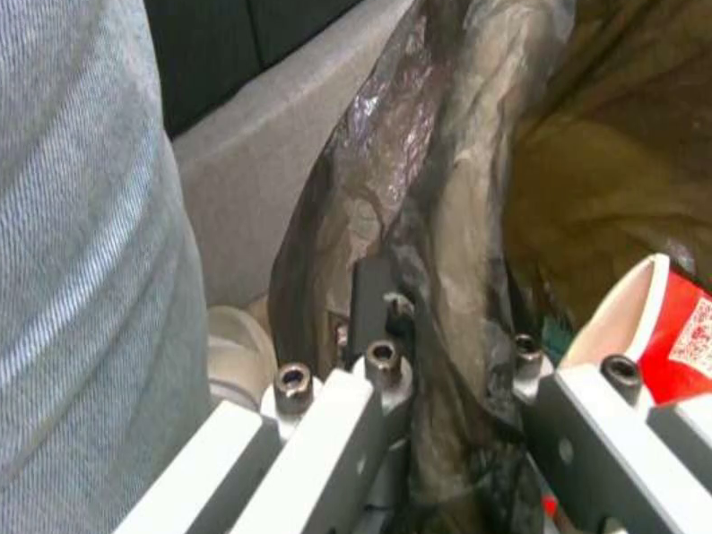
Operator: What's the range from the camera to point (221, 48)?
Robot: approximately 15.1 in
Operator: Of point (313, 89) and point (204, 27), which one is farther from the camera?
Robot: point (313, 89)
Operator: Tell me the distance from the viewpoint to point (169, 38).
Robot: approximately 13.6 in
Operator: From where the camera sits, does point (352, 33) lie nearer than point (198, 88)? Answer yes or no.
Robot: no
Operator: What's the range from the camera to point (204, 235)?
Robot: approximately 17.3 in
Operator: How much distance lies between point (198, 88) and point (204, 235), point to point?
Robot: approximately 4.3 in
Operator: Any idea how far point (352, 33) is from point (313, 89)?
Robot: approximately 2.7 in
